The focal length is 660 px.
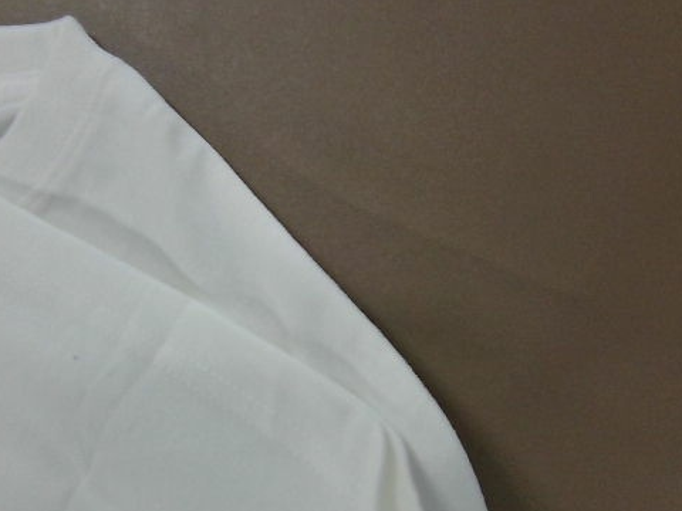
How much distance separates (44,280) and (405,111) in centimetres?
12.6

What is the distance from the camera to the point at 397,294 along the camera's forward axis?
191 mm

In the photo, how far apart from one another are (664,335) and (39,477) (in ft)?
0.618

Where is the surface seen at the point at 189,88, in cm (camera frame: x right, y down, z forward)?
(-4.8, -5.3, 20.9)

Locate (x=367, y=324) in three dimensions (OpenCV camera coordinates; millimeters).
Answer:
(7, 20, 188)

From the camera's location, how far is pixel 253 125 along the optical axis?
0.204m

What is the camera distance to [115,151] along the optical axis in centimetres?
21.0

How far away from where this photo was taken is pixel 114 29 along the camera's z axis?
216mm

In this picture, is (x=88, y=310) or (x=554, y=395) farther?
(x=88, y=310)

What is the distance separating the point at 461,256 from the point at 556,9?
7.6 centimetres

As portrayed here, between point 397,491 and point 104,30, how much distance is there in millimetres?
171

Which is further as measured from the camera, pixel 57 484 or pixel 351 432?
pixel 57 484

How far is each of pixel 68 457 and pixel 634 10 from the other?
213 millimetres

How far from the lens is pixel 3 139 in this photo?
21.7 cm

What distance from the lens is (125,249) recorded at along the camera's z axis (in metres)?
0.205

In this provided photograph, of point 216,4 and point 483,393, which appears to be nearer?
point 483,393

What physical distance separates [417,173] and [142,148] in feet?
0.286

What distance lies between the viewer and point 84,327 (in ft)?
0.671

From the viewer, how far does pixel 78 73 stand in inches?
8.44

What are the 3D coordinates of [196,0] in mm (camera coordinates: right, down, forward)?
(-46, -82, 212)

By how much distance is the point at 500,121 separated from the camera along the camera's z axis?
0.191 metres
